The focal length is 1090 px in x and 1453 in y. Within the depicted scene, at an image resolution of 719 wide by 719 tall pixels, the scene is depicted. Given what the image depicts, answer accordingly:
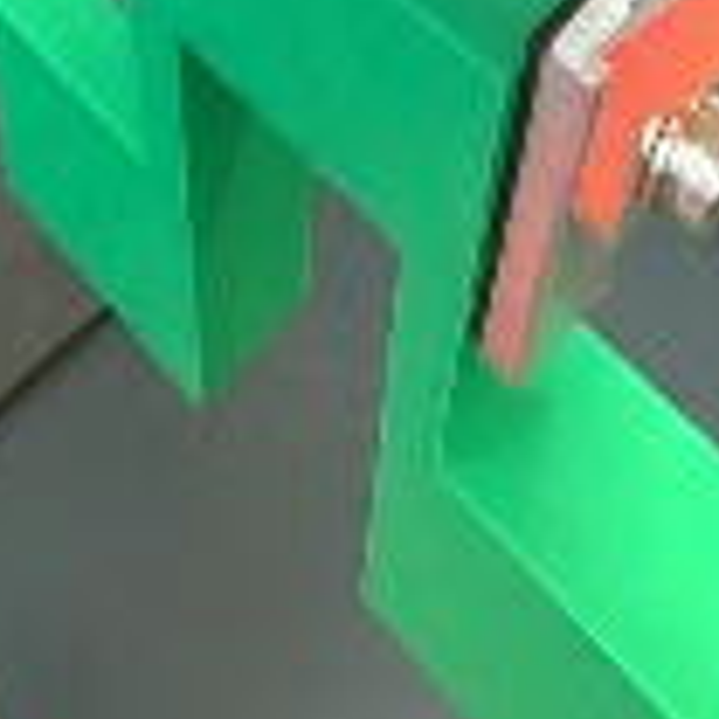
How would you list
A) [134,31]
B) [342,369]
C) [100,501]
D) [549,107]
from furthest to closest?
[342,369]
[100,501]
[134,31]
[549,107]

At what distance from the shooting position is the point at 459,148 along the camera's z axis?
0.124m

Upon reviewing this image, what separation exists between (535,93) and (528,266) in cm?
1.6

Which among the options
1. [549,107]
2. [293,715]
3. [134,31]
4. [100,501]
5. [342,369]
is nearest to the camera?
[549,107]

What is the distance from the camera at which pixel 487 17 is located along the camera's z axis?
119 millimetres

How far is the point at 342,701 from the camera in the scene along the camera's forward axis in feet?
1.282

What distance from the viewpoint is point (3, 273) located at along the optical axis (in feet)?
1.396

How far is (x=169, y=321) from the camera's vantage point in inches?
8.18

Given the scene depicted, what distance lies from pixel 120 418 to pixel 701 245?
266mm

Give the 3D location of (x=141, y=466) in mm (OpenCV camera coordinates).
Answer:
(-87, 32, 428)

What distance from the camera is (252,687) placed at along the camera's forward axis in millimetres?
390

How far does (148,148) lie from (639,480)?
8.9 centimetres

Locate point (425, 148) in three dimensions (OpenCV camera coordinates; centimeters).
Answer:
(0.8, -1.9, 12.8)

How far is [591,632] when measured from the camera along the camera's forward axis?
0.152m

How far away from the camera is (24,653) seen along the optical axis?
1.276 feet

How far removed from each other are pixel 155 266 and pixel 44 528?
0.775ft

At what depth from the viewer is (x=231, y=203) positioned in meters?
0.192

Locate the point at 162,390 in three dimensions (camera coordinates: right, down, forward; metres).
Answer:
(-0.082, 0.010, 0.446)

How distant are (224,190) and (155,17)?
0.033 metres

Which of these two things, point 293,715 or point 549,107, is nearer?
point 549,107

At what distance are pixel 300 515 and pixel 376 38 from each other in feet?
1.012

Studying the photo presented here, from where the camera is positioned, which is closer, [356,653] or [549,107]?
[549,107]
